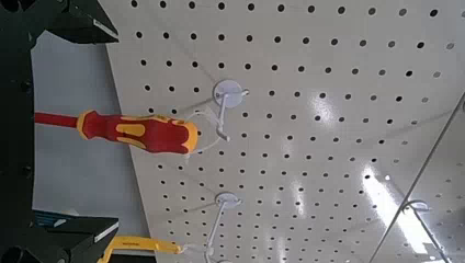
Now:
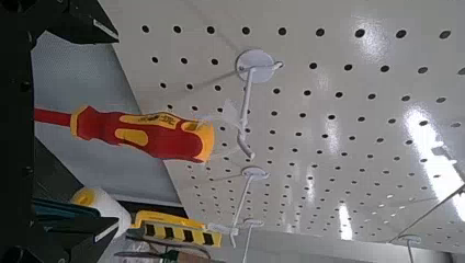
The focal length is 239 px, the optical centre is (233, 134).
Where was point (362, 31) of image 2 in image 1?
[302, 67]
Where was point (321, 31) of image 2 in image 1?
[275, 66]
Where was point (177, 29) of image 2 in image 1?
[168, 63]
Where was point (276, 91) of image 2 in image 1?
[245, 115]
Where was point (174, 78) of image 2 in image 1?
[162, 104]
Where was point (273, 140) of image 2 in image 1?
[244, 162]
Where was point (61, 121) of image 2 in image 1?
[66, 123]
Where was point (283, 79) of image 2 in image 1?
[250, 104]
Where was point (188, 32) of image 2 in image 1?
[176, 65]
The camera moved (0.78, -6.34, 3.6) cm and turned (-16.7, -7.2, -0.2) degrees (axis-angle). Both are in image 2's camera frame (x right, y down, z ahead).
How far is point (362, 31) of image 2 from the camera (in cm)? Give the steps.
Same point in image 1: (302, 67)
Lens distortion: small
With the camera's turn undone = (302, 67) rotated by (16.7, 7.2, 0.2) degrees = (349, -23)
Parallax in y = -23 - 31 = -54 px
Pixels from centre = -23 - 134 = -157 px
Depth = (focal length × move down - pixels from centre × move ahead) / parallax = (239 × (-6.34) - (-157) × 3.6) / (-54) = (-1515.26 - (-565.2)) / (-54) = -950.06 / (-54) = 17.6 cm
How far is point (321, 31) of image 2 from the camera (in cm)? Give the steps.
Same point in image 1: (275, 66)
Lens distortion: small
With the camera's turn undone = (275, 66) rotated by (16.7, 7.2, 0.2) degrees = (316, -23)
Parallax in y = -23 - 31 = -54 px
Pixels from centre = -23 - 134 = -157 px
Depth = (focal length × move down - pixels from centre × move ahead) / parallax = (239 × (-6.34) - (-157) × 3.6) / (-54) = (-1515.26 - (-565.2)) / (-54) = -950.06 / (-54) = 17.6 cm
